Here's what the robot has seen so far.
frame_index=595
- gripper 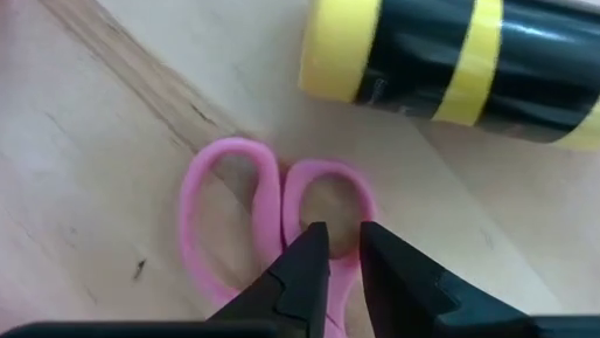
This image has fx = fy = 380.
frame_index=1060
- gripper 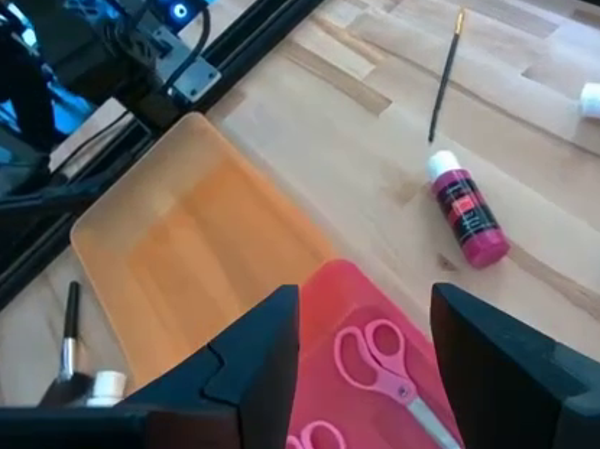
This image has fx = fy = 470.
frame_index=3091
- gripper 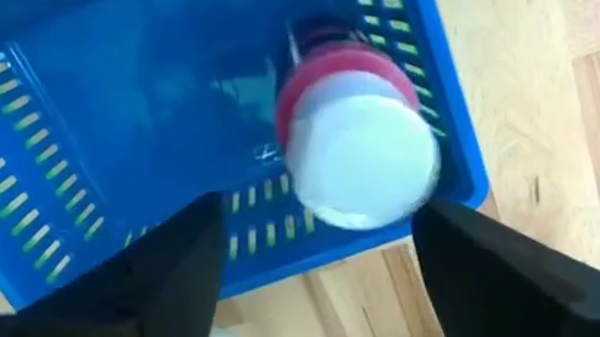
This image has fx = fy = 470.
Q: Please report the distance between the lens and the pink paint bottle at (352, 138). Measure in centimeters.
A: 8.4 cm
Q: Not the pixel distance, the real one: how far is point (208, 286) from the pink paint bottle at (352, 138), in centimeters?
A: 3.8 cm
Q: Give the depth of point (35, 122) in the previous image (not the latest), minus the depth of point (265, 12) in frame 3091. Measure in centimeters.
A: 166.7 cm
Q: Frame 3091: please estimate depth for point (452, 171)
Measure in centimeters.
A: 14.0 cm
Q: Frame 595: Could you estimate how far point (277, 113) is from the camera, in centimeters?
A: 11.2 cm
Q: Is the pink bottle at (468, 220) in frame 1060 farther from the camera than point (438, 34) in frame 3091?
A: Yep
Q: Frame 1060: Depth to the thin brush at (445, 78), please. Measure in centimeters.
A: 45.8 cm
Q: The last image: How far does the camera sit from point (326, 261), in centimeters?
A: 14.4 cm
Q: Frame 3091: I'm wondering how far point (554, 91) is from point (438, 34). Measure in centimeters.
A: 10.2 cm
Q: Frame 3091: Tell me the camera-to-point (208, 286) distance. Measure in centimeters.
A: 8.8 cm
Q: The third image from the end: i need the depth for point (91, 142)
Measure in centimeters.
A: 11.4 cm
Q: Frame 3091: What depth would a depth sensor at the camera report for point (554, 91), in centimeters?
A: 19.6 cm
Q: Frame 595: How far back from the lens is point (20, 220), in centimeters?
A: 11.8 cm
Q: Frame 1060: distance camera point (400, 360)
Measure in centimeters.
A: 34.9 cm
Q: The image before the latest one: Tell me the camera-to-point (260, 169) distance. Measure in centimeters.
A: 51.5 cm
